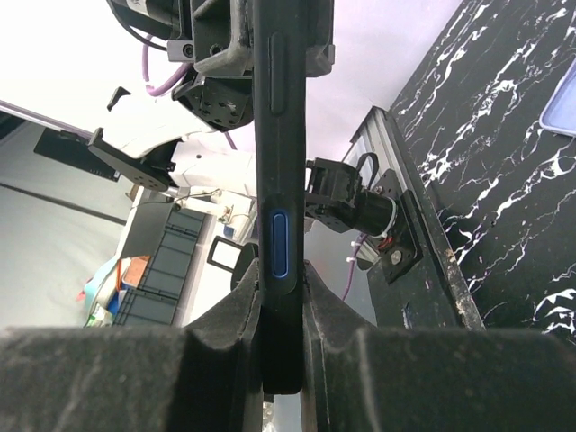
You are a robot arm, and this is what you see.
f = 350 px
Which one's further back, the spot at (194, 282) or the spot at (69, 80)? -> spot at (194, 282)
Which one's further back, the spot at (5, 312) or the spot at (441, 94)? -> spot at (5, 312)
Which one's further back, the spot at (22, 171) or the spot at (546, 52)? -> spot at (22, 171)
